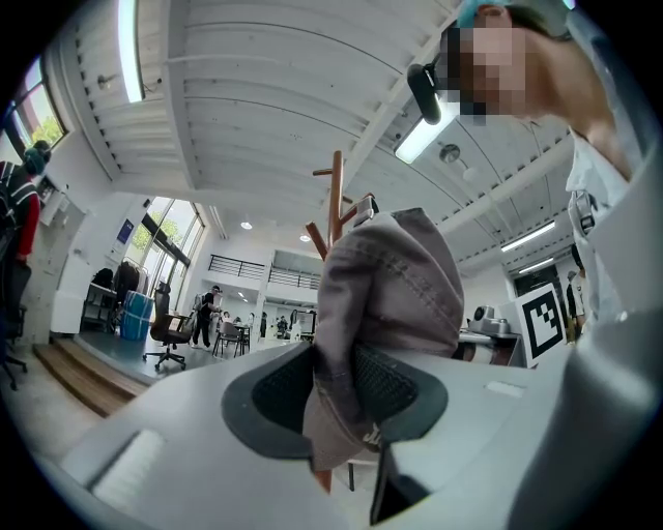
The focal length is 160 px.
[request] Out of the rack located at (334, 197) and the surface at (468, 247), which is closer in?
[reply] The rack located at (334, 197) is closer to the camera.
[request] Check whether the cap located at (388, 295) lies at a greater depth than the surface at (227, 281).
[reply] no
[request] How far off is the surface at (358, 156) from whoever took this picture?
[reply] About 135.0 cm.
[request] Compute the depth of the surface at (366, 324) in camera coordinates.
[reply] Close to 10.5 cm.
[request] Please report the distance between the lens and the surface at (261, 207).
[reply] Roughly 207.4 cm from the viewpoint.
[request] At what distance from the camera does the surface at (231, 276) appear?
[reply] 576.1 cm.
